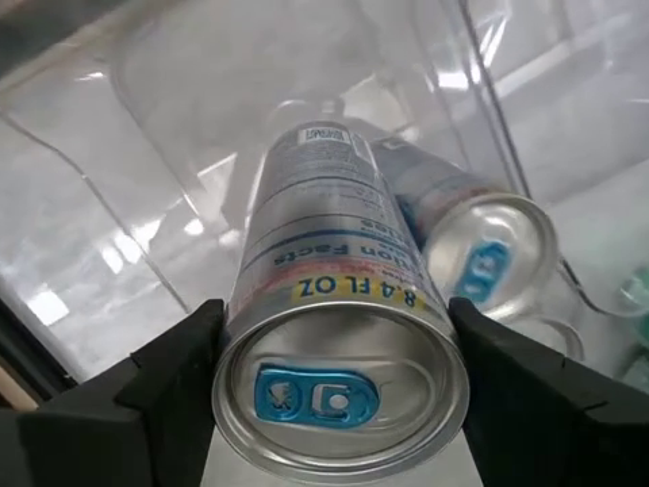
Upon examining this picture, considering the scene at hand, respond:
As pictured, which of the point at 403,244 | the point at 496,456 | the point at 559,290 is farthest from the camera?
the point at 559,290

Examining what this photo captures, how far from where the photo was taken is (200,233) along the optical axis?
0.930 ft

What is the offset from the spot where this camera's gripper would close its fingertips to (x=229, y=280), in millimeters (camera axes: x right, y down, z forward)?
(-70, 6, 188)

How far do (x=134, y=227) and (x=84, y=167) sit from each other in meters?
0.05

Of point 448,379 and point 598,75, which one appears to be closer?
point 448,379

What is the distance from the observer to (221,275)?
0.30 meters

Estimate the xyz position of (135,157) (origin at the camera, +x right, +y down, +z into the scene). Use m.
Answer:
(-0.115, -0.052, 0.260)

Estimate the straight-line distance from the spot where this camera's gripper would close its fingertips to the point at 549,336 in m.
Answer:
0.11

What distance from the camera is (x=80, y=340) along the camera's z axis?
0.30m

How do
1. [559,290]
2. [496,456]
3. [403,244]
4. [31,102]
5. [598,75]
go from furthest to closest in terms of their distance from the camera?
1. [559,290]
2. [598,75]
3. [31,102]
4. [403,244]
5. [496,456]

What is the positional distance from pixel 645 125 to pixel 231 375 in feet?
1.06

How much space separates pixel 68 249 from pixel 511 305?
10.32 inches

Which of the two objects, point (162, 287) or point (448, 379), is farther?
point (162, 287)

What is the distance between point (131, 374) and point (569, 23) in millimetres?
304

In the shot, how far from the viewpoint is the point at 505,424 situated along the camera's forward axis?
0.08 m

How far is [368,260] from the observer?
0.09 m

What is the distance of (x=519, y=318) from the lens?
0.17m

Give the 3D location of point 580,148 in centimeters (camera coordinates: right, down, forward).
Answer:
(16.7, -6.2, 29.5)

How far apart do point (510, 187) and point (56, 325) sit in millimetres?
326

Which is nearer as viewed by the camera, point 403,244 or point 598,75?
point 403,244

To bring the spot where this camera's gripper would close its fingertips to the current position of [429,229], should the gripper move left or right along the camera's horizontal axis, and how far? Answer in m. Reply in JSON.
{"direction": "right", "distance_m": 0.032}

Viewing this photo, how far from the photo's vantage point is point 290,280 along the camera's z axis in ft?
0.29

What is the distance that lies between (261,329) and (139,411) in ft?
0.10

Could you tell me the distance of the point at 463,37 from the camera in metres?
0.26

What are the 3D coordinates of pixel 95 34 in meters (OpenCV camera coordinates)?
(-0.127, -0.115, 0.233)

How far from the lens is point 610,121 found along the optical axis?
29.1 cm

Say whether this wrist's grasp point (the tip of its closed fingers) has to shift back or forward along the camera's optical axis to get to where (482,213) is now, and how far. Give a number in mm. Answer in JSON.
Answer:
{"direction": "forward", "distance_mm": 39}
